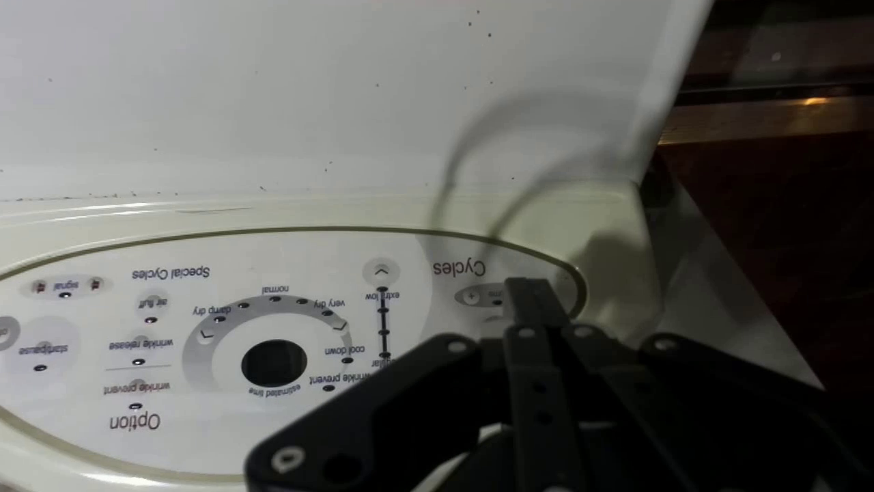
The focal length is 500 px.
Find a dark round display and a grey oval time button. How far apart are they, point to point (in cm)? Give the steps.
Dark round display: pixel (274, 362), depth ≈ 27.2 cm
Grey oval time button: pixel (472, 295), depth ≈ 29.3 cm
Gap across the image ≈ 11.4 cm
Depth gap = 29.3 - 27.2 = 2.1 cm
Straight-line distance = sqrt(gap across the image^2 + depth gap^2) = sqrt(11.4^2 + 2.1^2) = 11.6 cm
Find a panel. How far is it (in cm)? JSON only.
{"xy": [226, 445], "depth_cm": 25.8}
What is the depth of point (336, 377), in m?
0.27
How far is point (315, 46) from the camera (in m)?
0.25
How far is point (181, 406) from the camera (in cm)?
26.1
